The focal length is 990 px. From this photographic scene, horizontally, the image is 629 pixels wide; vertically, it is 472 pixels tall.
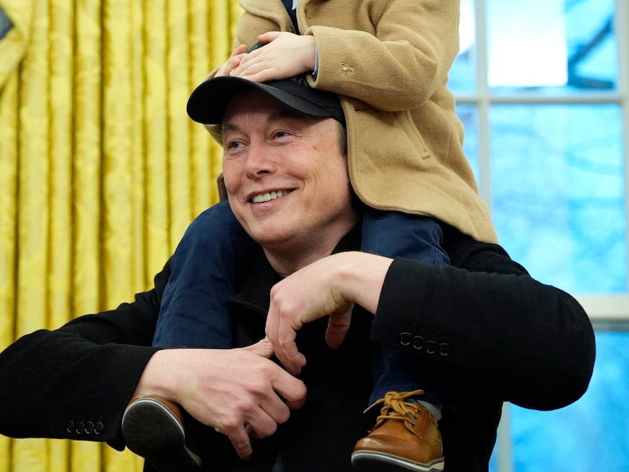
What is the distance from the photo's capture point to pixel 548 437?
126 inches

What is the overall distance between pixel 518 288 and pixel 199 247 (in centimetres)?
52

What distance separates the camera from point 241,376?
1.38 metres

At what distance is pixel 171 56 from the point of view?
9.03 feet

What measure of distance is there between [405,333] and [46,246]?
1.59m

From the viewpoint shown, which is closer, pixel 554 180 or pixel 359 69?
pixel 359 69

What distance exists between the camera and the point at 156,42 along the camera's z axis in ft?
8.99

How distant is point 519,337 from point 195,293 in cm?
50

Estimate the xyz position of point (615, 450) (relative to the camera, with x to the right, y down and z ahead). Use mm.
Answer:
(942, 672, 3212)

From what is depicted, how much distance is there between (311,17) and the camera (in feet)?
5.26

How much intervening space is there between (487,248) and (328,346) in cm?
30

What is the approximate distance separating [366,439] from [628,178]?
2.33 m

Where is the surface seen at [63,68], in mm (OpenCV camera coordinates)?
(-689, -459, 2672)

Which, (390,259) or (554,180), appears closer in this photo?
(390,259)

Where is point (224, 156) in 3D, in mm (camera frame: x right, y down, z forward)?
(-139, -123, 1535)

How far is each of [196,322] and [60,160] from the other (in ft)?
4.27

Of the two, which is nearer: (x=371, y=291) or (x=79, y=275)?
(x=371, y=291)

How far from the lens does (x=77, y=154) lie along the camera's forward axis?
105 inches

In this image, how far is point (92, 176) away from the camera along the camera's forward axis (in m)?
2.66

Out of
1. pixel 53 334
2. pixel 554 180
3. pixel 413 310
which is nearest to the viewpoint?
pixel 413 310

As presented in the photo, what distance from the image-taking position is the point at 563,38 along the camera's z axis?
3.35 metres

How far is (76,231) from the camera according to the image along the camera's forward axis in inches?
105

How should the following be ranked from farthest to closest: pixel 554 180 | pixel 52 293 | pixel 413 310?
pixel 554 180 → pixel 52 293 → pixel 413 310
